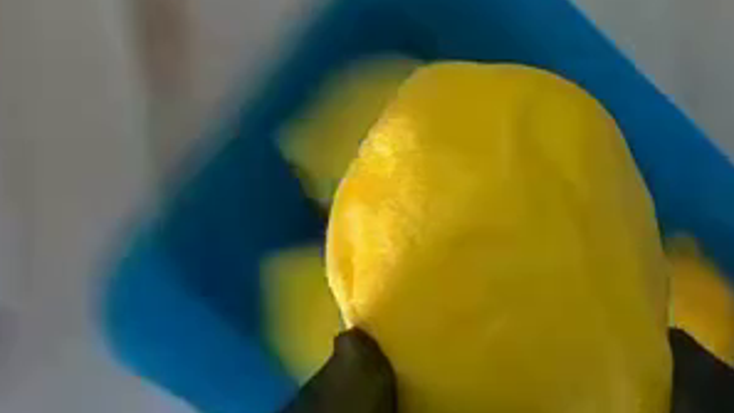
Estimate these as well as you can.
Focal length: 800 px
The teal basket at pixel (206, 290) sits 7.4 in from the camera.
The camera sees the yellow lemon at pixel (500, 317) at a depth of 3.3 in.
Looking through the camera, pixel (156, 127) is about 9.3 in away.
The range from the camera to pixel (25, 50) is 9.0 in.
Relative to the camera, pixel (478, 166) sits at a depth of 3.4 in.
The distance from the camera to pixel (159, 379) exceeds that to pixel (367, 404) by 3.9 in.
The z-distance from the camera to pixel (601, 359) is 3.2 in.
